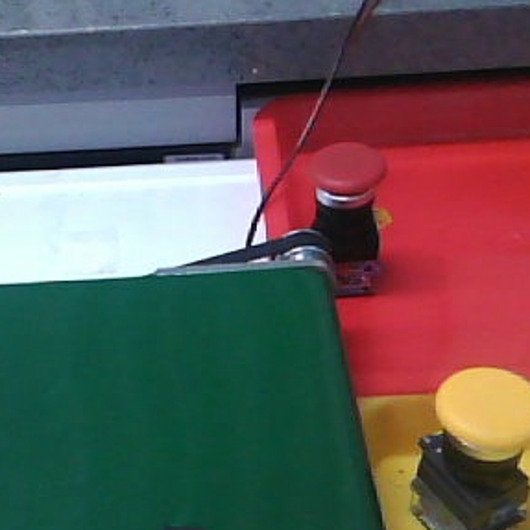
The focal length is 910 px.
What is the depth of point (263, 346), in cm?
36.9
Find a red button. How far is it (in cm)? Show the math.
Position in the image: (348, 167)
Edge pixels: (311, 168), (385, 168)
Size in pixels = 385 − 311 = 74 px
Physical size ≈ 3.5 cm
Depth = focal length × physical size / size in pixels = 910 × 3.5 / 74 = 43.0 cm
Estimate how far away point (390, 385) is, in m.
0.401
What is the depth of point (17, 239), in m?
0.548
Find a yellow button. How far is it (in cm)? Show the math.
Position in the image: (486, 405)
Edge pixels: (456, 373), (525, 443)
Size in pixels = √((525 − 456)² + (443 − 373)²) = 98 px
Physical size ≈ 3.5 cm
Depth = focal length × physical size / size in pixels = 910 × 3.5 / 98 = 32.5 cm
